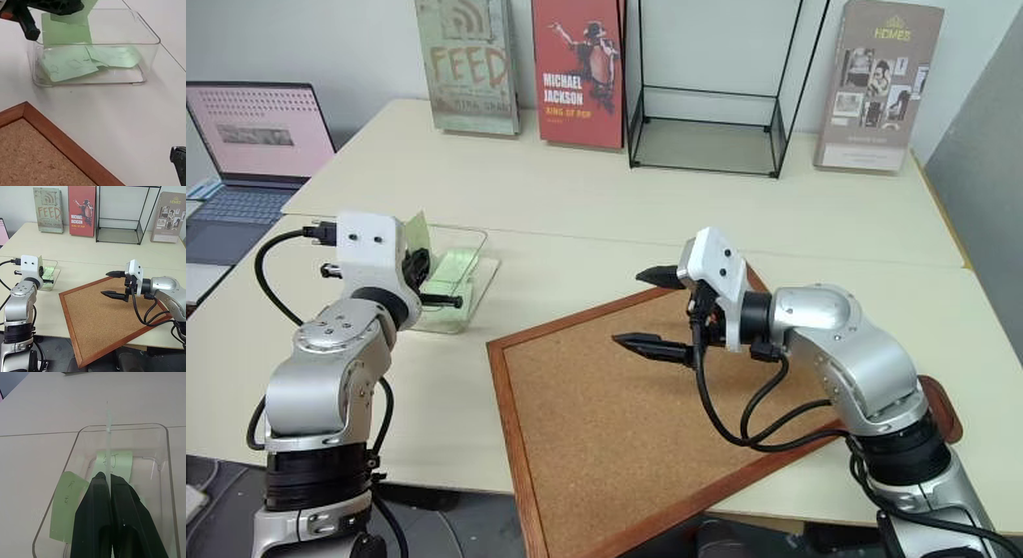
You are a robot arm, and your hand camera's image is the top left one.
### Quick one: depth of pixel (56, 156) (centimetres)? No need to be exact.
Somewhere near 28 cm.

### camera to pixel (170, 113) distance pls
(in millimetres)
381 mm or so.

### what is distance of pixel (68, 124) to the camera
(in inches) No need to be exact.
Looks like 13 in.

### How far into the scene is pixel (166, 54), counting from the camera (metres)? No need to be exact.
Pixel (166, 54) sits about 0.50 m away.

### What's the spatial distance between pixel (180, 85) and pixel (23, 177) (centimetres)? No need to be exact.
26 cm or so.

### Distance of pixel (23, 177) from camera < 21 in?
yep

